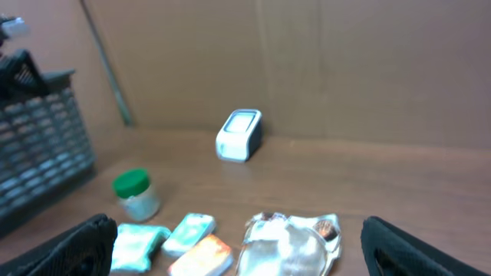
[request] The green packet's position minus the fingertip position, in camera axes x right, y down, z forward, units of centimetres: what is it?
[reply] (-16.1, 12.6, 29.4)
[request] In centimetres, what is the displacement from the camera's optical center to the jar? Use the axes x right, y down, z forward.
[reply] (-19.6, 9.6, 44.4)
